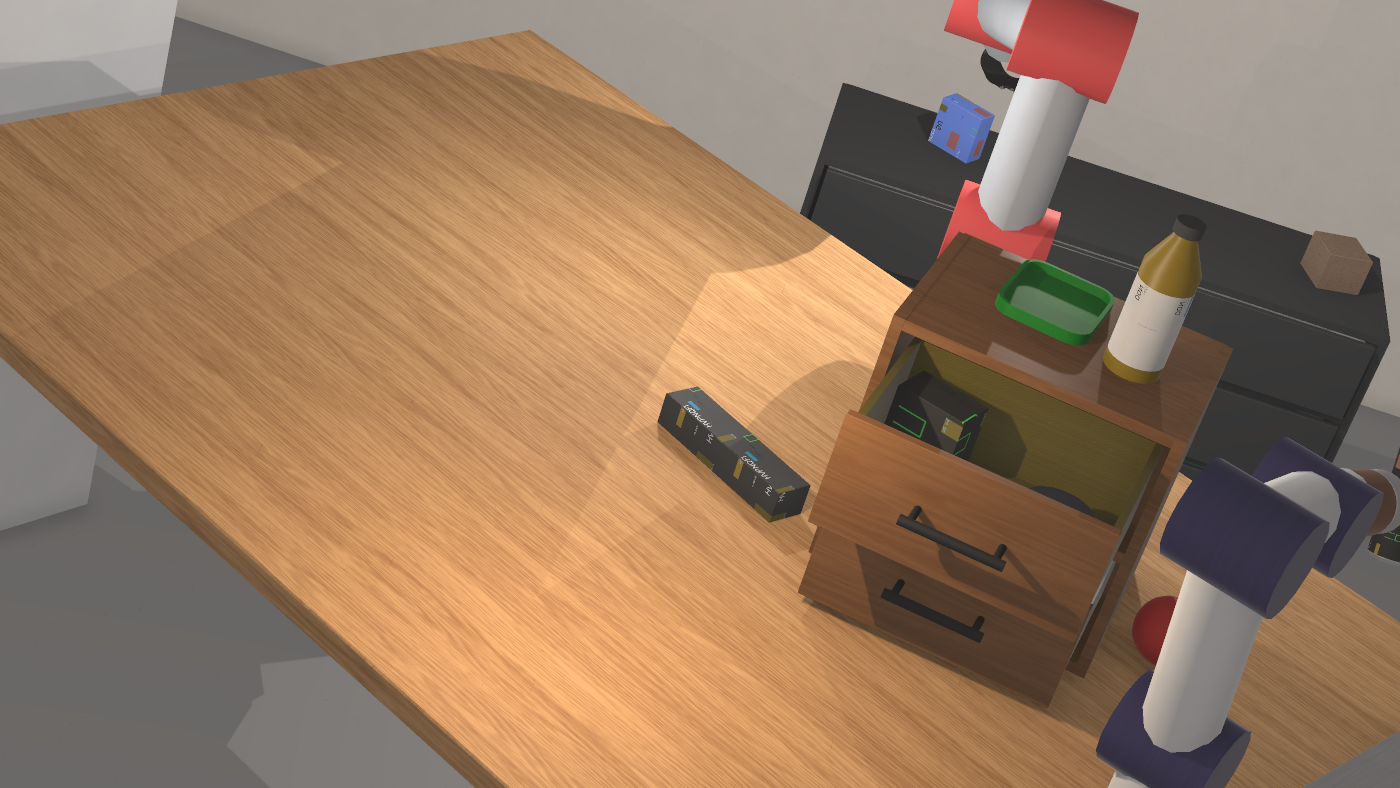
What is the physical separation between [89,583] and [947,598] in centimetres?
167.6

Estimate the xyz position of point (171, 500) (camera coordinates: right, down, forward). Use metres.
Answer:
(-0.513, 0.103, 2.527)

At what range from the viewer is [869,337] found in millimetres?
3148

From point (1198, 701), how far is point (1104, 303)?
2.016 feet

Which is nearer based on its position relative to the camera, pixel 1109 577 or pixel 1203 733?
pixel 1203 733

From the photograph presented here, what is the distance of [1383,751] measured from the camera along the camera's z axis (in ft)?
8.776

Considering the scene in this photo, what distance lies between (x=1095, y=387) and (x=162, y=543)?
1.831 metres

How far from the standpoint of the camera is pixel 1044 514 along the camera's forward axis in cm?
238.2

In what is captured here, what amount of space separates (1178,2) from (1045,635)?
9.022ft

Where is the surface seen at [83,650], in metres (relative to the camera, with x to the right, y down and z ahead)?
(-0.869, 0.362, 3.670)

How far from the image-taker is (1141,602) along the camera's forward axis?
2.812 meters

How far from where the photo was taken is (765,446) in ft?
9.178

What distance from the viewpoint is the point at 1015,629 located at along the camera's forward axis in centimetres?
255.2

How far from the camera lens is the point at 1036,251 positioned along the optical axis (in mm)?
3019

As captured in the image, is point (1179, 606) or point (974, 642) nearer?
point (1179, 606)

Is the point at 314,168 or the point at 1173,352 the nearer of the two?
the point at 1173,352

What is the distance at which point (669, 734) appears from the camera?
2.405m

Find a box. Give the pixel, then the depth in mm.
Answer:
(733, 454), 2770 mm
